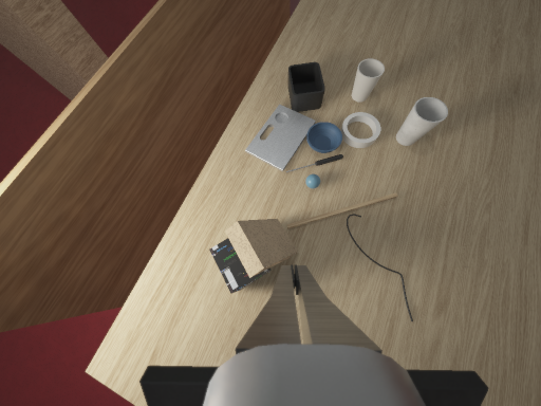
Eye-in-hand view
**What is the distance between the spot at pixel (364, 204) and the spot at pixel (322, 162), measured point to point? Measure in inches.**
about 5.9 inches

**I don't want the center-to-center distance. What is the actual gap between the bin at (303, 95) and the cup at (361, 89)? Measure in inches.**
about 3.4 inches

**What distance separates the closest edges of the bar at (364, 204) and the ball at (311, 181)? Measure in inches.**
about 2.7 inches

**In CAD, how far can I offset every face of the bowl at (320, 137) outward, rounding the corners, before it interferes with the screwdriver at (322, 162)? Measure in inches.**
about 0.5 inches

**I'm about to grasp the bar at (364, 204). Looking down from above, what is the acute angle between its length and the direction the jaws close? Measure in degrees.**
about 16°

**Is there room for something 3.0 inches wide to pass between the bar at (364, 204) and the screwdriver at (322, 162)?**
yes

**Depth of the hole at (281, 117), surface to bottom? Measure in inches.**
about 0.3 inches

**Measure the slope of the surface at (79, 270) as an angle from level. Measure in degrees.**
about 90°

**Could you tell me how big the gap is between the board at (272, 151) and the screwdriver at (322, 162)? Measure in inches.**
about 0.3 inches

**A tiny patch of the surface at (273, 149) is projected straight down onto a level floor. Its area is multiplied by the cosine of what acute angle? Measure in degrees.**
about 0°

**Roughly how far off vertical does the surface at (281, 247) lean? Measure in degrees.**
about 28°

